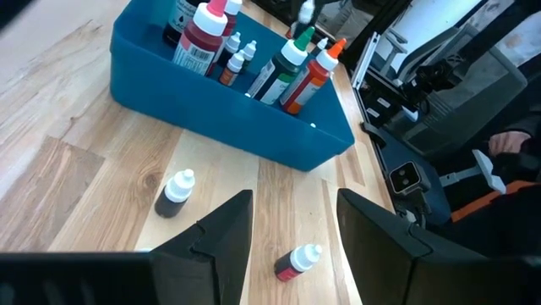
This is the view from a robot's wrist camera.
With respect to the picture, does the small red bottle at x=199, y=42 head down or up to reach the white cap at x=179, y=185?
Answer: down
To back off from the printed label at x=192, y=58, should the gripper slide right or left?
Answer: right
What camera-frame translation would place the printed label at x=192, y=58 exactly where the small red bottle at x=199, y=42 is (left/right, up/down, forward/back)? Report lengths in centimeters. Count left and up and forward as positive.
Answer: [-0.9, 1.1, -0.7]
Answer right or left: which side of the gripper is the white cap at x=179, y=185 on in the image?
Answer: left
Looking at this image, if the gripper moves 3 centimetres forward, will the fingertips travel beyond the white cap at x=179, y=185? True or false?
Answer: false
